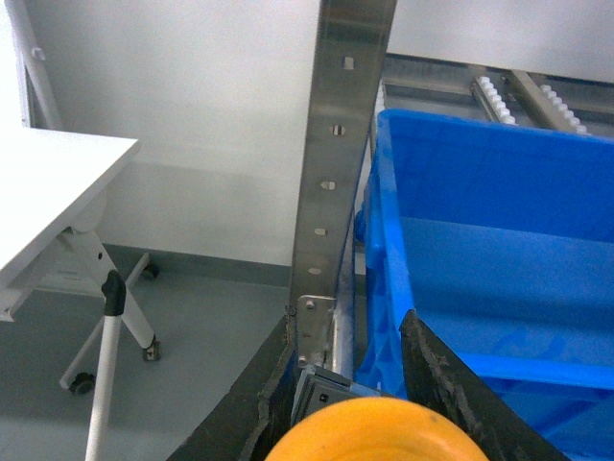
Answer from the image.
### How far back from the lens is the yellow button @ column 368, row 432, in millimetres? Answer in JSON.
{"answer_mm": 62}

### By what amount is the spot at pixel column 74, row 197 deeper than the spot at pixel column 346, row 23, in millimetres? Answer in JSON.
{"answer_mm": 376}

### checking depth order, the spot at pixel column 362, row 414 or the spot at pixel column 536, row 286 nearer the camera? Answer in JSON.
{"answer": "spot at pixel column 362, row 414"}

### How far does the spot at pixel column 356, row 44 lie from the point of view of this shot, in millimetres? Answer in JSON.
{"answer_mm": 241}

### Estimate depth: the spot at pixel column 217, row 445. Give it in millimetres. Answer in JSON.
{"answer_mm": 60}

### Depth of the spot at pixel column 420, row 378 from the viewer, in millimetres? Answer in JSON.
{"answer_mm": 83}

